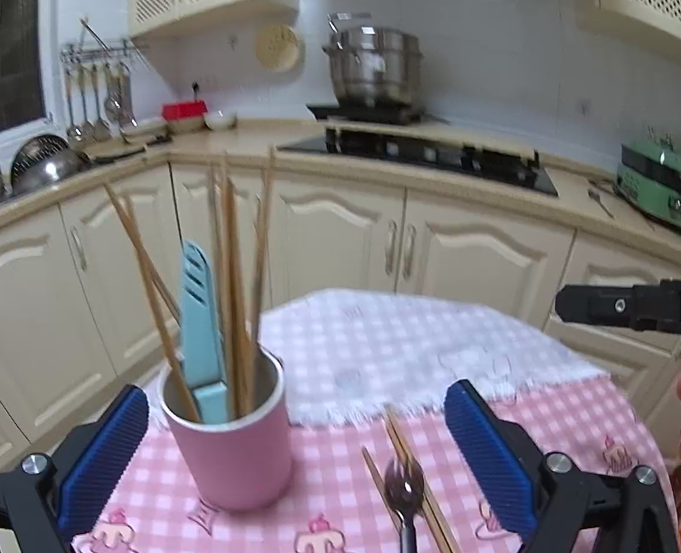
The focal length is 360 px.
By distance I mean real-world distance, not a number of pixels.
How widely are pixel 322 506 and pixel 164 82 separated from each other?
6.396 feet

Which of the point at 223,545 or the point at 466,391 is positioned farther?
the point at 223,545

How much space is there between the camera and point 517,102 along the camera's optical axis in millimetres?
1061

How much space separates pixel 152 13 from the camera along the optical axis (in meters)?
1.123

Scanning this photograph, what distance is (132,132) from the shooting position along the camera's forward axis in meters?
1.329

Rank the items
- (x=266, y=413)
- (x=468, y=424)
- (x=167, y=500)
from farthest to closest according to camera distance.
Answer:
(x=167, y=500) > (x=266, y=413) > (x=468, y=424)

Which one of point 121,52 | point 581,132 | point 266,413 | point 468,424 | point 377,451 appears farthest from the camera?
point 121,52

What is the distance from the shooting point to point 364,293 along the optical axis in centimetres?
49.1

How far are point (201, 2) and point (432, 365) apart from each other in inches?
57.20

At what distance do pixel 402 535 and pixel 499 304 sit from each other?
0.711 metres

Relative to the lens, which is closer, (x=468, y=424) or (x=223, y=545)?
(x=468, y=424)

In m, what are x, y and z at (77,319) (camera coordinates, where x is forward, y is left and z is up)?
(0.898, 0.801, -0.130)

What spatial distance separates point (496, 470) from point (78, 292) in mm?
1153

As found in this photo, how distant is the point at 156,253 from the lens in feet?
3.813

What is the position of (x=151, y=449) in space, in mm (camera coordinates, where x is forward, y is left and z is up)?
(260, 161, -153)

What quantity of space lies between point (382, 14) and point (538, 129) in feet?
2.306

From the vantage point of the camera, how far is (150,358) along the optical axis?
1.234m

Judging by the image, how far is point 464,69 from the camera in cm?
109.0

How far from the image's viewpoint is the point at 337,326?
43.0 centimetres

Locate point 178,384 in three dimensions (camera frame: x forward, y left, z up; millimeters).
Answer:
(213, 104, -71)

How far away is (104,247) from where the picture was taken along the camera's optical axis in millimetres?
946

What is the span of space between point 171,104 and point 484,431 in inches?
72.44
